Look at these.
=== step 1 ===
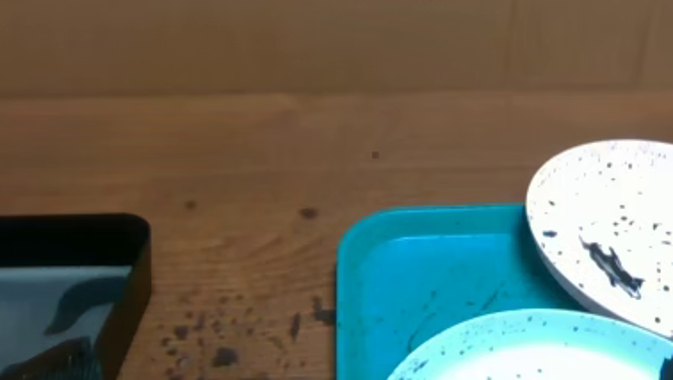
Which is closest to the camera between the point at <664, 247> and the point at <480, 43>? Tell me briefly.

Closer: the point at <664, 247>

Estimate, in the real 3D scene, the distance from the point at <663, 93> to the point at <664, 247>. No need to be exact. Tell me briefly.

Close to 12 inches.

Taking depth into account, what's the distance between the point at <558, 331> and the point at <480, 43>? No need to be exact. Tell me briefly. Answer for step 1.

Roughly 15 inches in a straight line.

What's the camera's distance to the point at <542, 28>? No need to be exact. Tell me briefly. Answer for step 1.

Its depth is about 23 inches.

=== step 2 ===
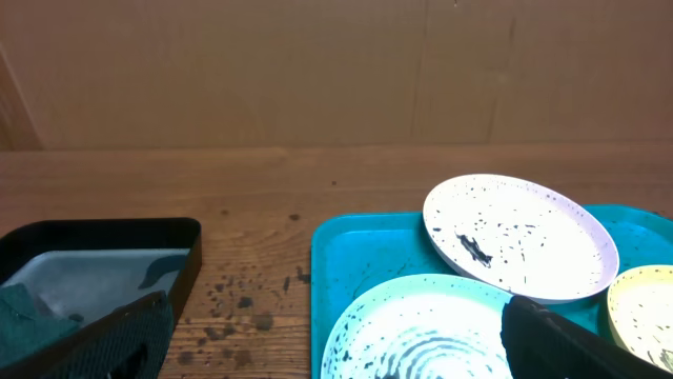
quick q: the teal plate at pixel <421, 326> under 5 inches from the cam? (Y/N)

N

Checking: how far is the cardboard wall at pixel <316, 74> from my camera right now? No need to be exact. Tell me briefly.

22 inches, roughly.

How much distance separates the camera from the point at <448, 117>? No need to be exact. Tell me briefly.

24 inches, roughly.

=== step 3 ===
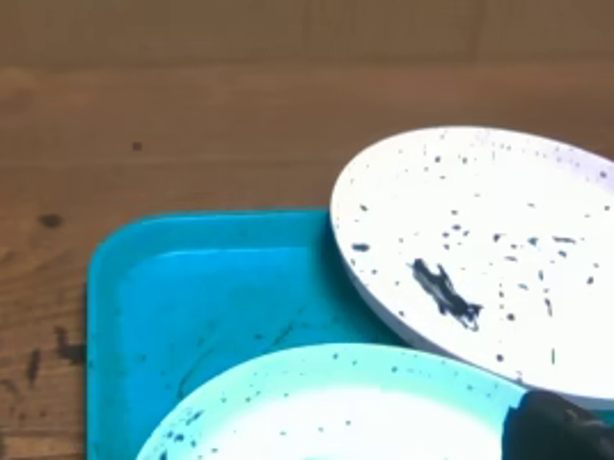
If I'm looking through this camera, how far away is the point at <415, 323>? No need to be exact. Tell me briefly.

13 inches from the camera.

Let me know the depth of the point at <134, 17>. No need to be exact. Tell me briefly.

Depth: 23 inches.

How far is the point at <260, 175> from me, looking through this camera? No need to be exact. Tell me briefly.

19 inches.

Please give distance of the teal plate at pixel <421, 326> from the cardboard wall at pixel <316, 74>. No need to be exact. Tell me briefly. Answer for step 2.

~17 inches

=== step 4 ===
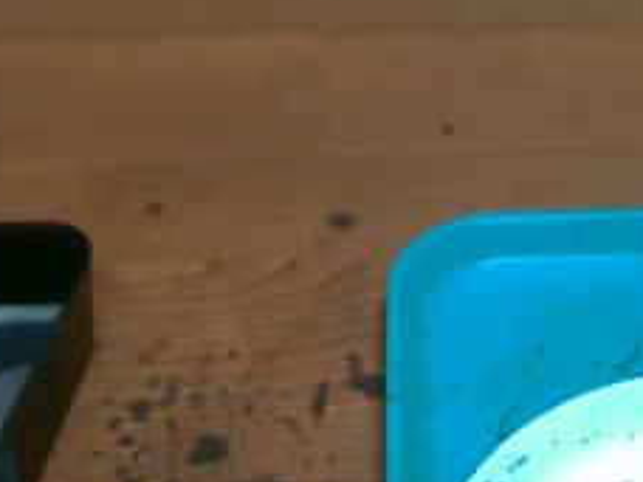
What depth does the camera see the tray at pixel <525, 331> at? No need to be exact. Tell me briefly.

Around 14 inches.

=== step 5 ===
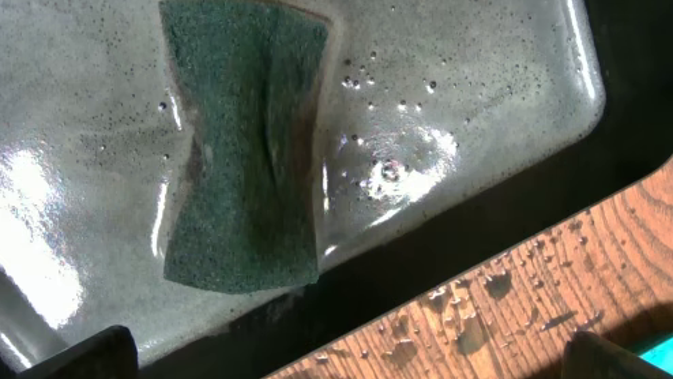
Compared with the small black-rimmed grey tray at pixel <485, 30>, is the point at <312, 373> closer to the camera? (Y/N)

N

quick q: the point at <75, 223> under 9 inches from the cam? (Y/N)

Y

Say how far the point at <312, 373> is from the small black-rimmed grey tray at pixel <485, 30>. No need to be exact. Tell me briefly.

About 6 inches.

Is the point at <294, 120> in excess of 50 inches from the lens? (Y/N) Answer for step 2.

N

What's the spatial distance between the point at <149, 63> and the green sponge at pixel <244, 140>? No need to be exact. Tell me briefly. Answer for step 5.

Just about 2 inches.

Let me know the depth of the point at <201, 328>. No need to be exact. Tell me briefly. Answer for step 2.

It's 11 inches away.

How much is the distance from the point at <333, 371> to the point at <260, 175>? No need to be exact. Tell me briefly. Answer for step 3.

It's about 7 inches.

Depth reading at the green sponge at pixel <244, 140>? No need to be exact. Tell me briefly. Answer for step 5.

I'd estimate 5 inches.

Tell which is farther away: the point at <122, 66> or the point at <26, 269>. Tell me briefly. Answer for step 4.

Looks like the point at <122, 66>.

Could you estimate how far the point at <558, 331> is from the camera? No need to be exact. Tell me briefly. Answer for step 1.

12 inches or so.

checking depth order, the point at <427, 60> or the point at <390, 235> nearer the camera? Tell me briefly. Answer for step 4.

The point at <390, 235>, I think.

